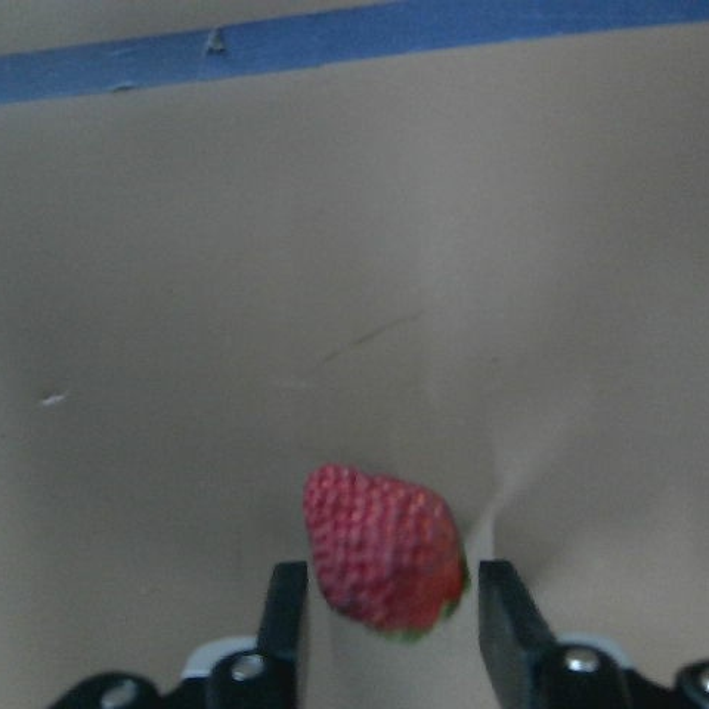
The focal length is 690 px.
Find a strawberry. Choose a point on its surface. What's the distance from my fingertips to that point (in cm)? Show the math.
Where the fingertips would meet: pixel (392, 603), depth ≈ 16.0 cm
Strawberry: pixel (389, 560), depth ≈ 14.0 cm
Ahead = object depth - fingertip depth = 14.0 - 16.0 = -2.0 cm
Right of the fingertips ≈ -0.2 cm
Down from the fingertips ≈ -1.6 cm
Distance = √(ahead² + right² + down²) = √((-2.0)² + (-0.2)² + (-1.6)²) = 2.6 cm
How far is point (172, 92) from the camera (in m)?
0.14
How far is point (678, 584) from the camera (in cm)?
15.6
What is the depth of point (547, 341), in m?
0.14
